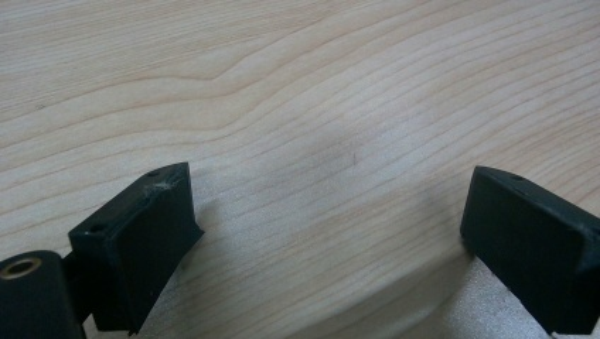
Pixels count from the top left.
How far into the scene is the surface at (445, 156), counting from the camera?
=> ~0.11 meters
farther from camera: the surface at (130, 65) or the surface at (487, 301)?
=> The surface at (130, 65)
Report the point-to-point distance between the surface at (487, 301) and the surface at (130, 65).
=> ~0.16 meters
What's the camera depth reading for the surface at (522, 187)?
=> ~0.07 meters
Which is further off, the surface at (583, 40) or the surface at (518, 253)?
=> The surface at (583, 40)
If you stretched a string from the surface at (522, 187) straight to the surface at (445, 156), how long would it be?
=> ~0.04 meters
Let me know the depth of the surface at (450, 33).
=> ~0.14 meters
